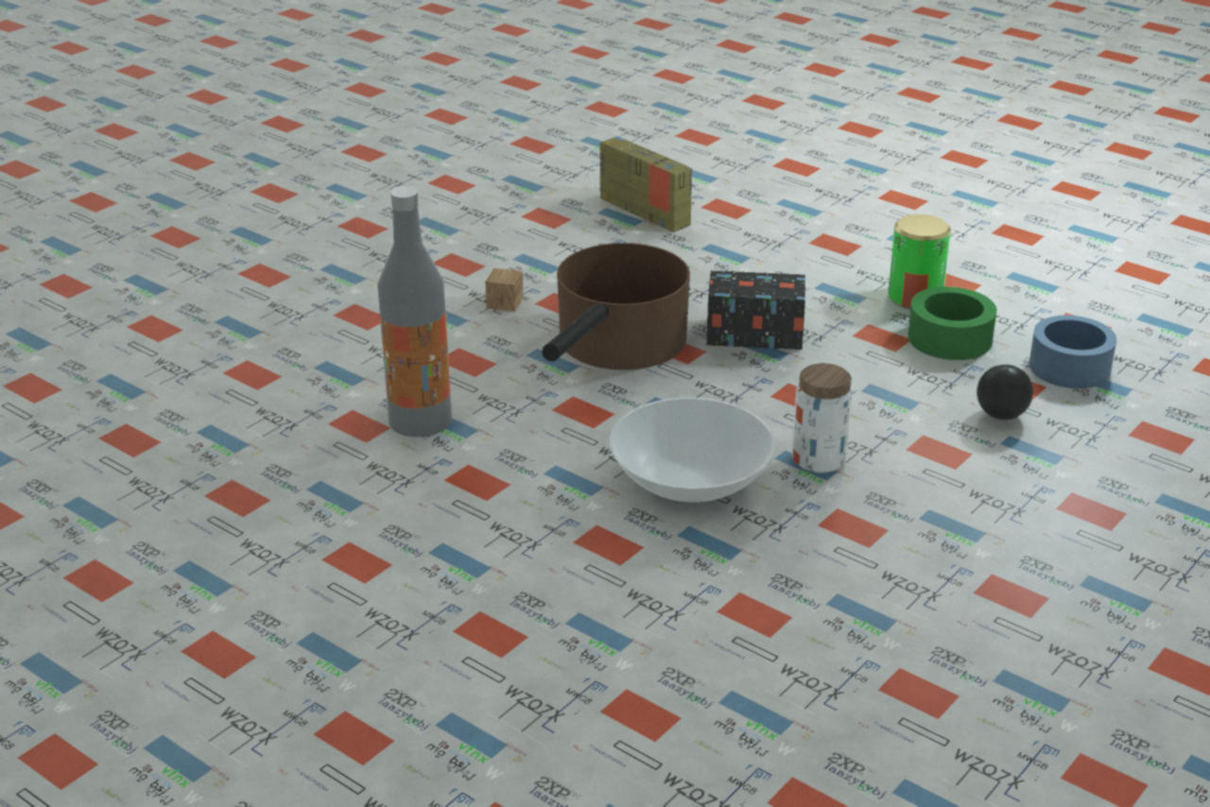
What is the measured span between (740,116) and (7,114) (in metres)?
1.23

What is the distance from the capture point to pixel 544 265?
2.40 meters

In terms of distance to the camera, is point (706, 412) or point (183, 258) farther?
point (183, 258)

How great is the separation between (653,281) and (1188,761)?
38.24 inches

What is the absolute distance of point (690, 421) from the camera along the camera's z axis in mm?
2001

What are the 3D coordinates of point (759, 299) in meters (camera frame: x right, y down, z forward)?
(0.196, -0.132, 2.163)

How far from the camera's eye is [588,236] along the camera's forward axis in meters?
2.47

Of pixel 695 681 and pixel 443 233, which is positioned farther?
pixel 443 233

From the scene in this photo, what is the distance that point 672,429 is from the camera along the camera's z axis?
2.00 meters

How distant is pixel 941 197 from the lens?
8.467 ft

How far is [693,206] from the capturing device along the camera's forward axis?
255.8 centimetres

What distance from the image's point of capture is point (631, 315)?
2.11 meters

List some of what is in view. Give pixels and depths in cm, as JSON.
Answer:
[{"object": "box", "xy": [755, 310], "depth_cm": 217.2}]

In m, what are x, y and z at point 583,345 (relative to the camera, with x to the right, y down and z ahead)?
(-0.027, -0.073, 2.155)

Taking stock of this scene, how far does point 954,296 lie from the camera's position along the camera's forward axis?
2229mm

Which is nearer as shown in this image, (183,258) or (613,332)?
(613,332)

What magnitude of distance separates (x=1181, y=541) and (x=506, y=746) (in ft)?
2.56

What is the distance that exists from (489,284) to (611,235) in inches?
10.80
